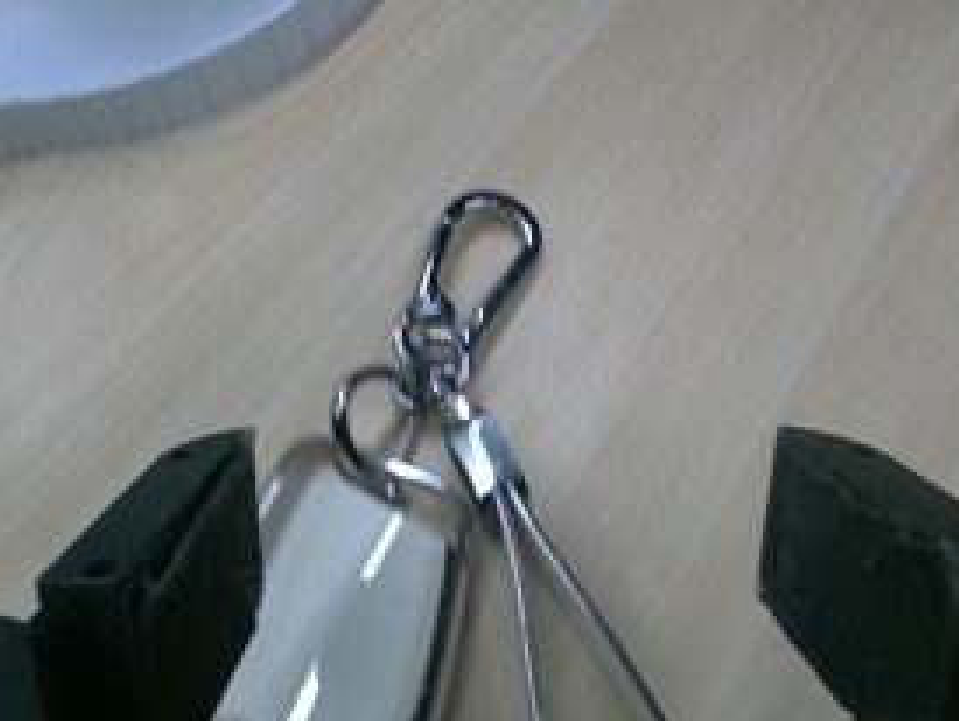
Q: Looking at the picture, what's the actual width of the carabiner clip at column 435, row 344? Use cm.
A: 1.6 centimeters
